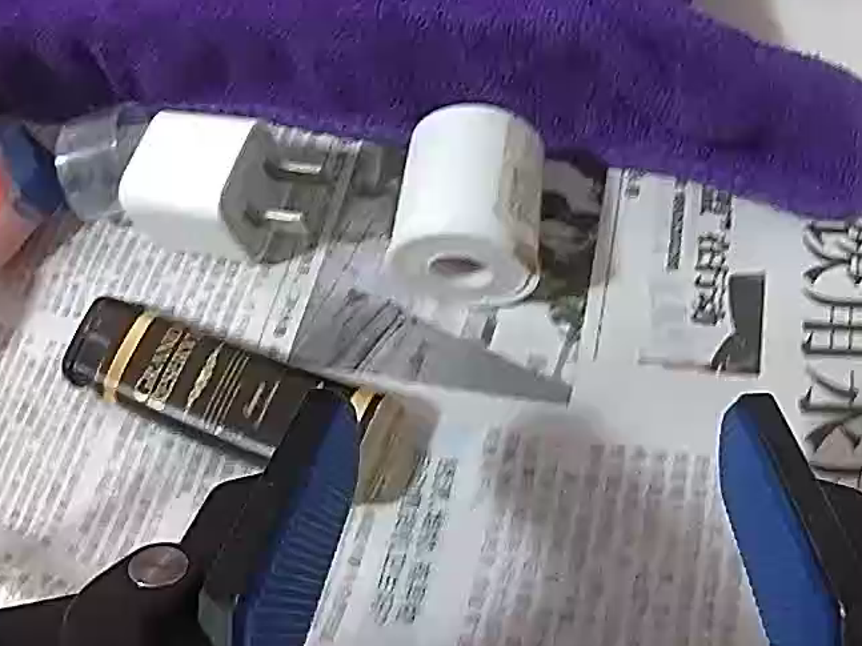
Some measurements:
In the photo, is the white tape roll right or left of the black-and-gold tube?
A) left
B) right
B
When the white tape roll is moved to the white charger, does it go right or left in the photo?
A) left
B) right
A
With the gripper camera view in mind, would the white tape roll be wider than 0.059 metres?
A) No
B) Yes
A
In the photo, compared with the white charger, is the black-and-gold tube down or up?
A) up
B) down
B
Judging by the image, which way, down or up, should the white tape roll go to reach the black-and-gold tube?
A) down
B) up
A
